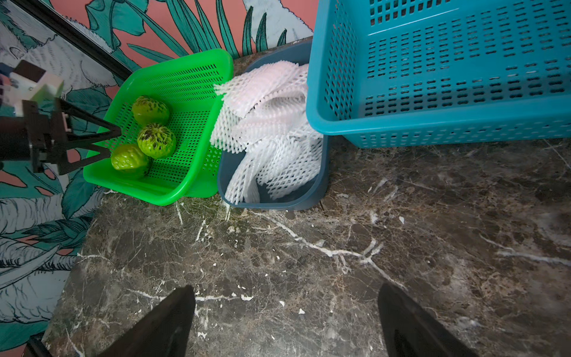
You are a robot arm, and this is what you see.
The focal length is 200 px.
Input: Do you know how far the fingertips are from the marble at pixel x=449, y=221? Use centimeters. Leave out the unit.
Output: 22.2
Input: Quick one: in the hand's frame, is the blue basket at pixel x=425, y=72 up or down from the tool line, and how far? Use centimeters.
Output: up by 9.3
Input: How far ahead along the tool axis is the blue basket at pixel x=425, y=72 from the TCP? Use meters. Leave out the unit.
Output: 0.251
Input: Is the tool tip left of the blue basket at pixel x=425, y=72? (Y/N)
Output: Y.
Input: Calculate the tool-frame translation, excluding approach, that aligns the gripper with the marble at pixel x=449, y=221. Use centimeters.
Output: right by 18.2 / down by 4.5
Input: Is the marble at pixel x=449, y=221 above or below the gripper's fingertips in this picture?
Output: Above.
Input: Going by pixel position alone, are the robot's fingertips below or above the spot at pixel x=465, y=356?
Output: Above.
